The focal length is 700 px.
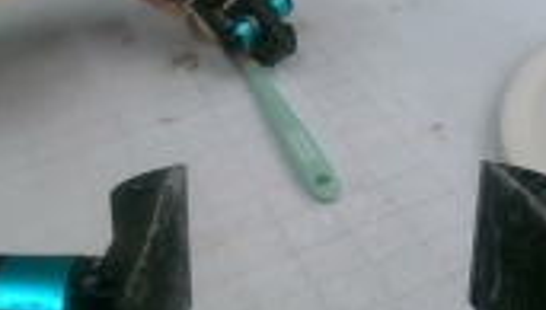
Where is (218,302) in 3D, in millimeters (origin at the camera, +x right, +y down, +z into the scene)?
(-21, 57, 263)

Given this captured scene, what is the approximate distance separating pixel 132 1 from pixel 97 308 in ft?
1.405

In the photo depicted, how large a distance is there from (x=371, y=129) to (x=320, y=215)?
6.0 centimetres

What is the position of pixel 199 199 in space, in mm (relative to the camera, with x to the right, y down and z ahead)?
(-33, 20, 309)

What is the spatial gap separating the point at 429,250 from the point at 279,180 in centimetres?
7.7

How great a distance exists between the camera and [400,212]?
0.284 m

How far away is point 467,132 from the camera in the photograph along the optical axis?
1.037ft

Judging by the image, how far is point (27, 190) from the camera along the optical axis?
13.19 inches

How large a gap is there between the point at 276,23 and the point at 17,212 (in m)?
0.160

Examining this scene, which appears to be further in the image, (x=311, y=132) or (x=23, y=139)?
(x=23, y=139)

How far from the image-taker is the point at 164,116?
36.4cm

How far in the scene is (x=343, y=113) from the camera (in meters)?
0.342

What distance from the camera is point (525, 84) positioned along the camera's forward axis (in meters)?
0.318

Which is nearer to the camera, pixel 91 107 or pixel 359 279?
pixel 359 279

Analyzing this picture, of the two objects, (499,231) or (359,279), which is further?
(359,279)

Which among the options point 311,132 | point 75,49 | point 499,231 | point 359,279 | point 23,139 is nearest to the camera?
point 499,231

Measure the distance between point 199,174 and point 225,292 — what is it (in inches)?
2.96

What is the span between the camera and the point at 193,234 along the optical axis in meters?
0.293

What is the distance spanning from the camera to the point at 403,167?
0.997 ft

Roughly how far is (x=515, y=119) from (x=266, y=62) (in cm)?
13.6

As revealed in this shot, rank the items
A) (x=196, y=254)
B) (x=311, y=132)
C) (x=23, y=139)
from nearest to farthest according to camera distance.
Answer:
(x=196, y=254) < (x=311, y=132) < (x=23, y=139)

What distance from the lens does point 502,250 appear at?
10.7 centimetres

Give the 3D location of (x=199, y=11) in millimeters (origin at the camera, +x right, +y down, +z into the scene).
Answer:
(-38, -73, 358)
